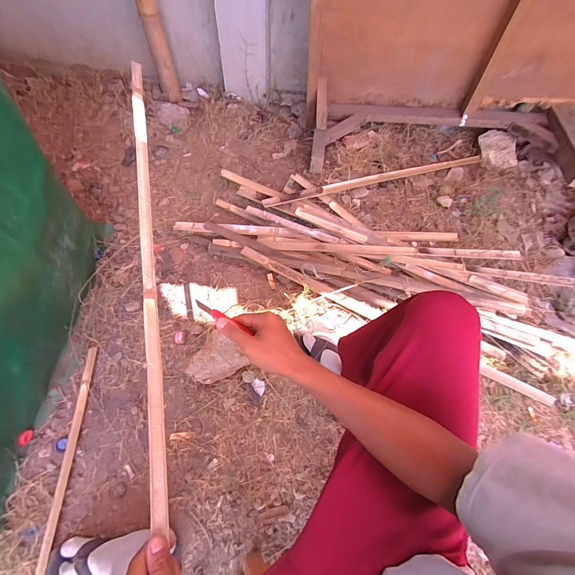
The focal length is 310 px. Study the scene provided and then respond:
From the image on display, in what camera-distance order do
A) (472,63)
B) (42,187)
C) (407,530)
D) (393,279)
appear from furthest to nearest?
(472,63)
(393,279)
(42,187)
(407,530)

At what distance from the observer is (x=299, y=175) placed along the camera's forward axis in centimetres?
109.0

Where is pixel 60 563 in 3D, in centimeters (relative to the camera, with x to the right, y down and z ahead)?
(-46.3, 56.4, 63.8)

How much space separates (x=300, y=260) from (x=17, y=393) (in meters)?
0.737

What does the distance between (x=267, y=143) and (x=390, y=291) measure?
2.398 ft

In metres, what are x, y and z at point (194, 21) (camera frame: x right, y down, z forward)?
(-0.340, -0.965, 1.118)

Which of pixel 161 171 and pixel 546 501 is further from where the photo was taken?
pixel 161 171

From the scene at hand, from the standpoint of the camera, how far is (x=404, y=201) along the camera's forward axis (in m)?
1.110

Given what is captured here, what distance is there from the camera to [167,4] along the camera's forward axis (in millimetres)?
1087

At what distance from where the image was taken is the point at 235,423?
31.09 inches

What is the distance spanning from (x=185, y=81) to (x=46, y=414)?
129.7cm

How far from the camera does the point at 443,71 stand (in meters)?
1.067

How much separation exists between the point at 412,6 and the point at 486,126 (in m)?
0.540

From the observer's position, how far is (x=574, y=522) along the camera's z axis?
9.15 inches

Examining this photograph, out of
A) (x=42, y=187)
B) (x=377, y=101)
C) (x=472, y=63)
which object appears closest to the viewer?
(x=42, y=187)

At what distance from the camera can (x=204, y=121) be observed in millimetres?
1208

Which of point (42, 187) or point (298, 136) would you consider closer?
point (42, 187)

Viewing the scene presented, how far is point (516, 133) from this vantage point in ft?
3.946

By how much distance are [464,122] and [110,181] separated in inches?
52.48

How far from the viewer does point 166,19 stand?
1.131m

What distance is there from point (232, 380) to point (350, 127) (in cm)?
101.5

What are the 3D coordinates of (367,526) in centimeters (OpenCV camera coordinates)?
(10.2, 30.4, 40.4)

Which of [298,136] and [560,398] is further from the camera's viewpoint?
[298,136]
